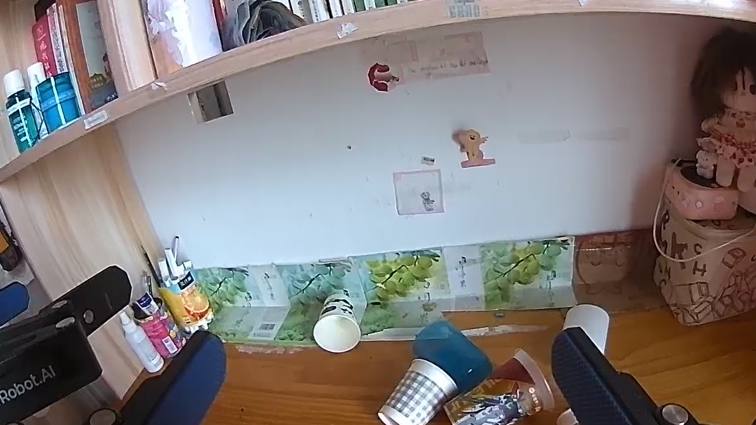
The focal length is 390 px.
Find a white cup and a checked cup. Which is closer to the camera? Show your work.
White cup: at (337, 323), depth ≈ 59.5 cm
Checked cup: at (417, 396), depth ≈ 43.5 cm
Compare the depths: 43.5 < 59.5
Closer: checked cup
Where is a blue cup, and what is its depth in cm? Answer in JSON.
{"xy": [451, 350], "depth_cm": 48.9}
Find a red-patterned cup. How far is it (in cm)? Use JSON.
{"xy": [527, 377], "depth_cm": 39.9}
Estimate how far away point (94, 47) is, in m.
0.432
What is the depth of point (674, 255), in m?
0.479
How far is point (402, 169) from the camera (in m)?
0.585
